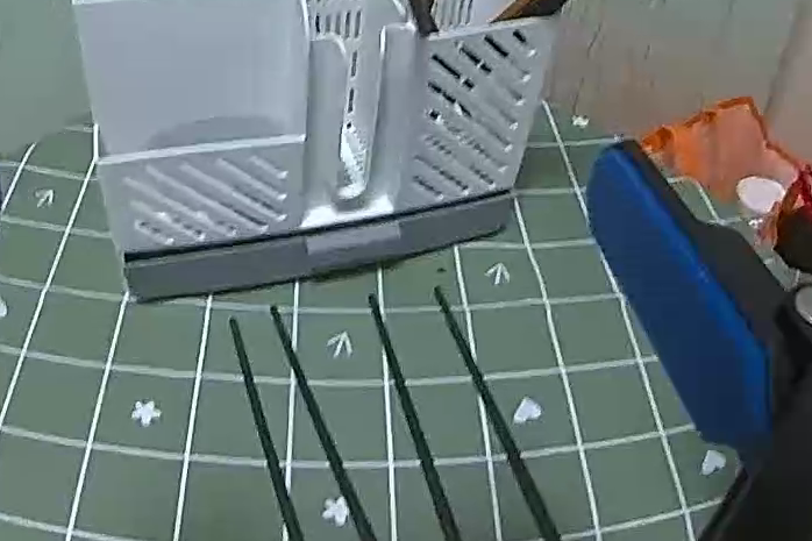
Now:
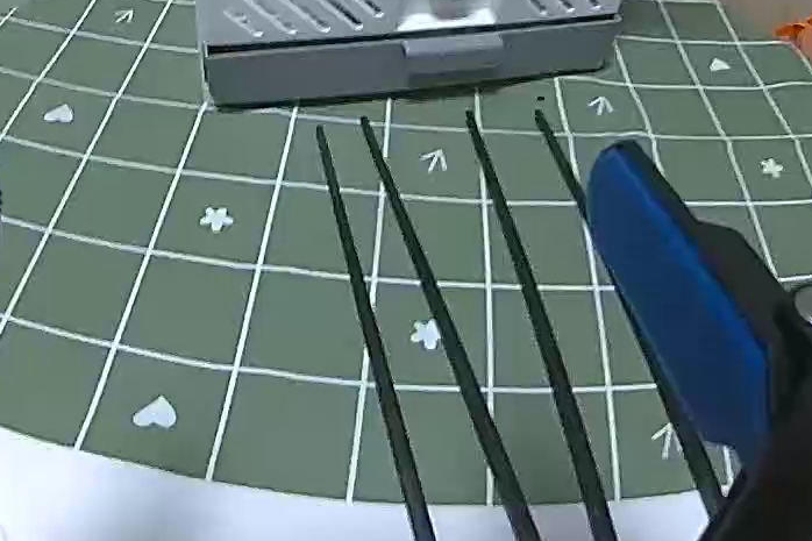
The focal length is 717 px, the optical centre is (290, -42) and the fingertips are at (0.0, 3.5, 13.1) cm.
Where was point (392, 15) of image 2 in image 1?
[294, 215]
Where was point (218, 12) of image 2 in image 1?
[129, 226]
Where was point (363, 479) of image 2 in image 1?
out of view
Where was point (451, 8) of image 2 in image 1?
[350, 203]
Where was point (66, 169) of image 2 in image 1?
[7, 366]
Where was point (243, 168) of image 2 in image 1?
[166, 361]
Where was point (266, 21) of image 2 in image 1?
[176, 229]
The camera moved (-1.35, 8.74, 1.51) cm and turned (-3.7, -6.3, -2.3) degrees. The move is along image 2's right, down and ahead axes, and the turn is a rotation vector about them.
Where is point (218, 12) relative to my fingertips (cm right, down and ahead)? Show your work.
Match in image 1: (129, 226)
Lens distortion: too large to triangulate
Estimated depth ≈ 34.9 cm
Right of the camera = (x - centre x) * depth / focal length = (218 - 290) * 34.9 / 717 = -3.5 cm
Down from the camera = (y - centre y) * depth / focal length = (12 - (-42)) * 34.9 / 717 = 2.6 cm
From the fingertips = (right, down, depth) - fingertips = (-3.5, 2.6, 34.9) - (0.0, 3.5, 13.1) = (-3.5, -0.9, 21.8) cm
Between the fingers? no
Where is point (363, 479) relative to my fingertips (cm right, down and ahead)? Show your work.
Match in image 1: out of view, so can't triangulate
Estimated depth ≈ 19.9 cm
Right of the camera ≈ 2.5 cm
Down from the camera ≈ 18.0 cm
From the fingertips = (right, down, depth) - fingertips = (2.5, 18.0, 19.9) - (0.0, 3.5, 13.1) = (2.5, 14.5, 6.8) cm
Between the fingers? no
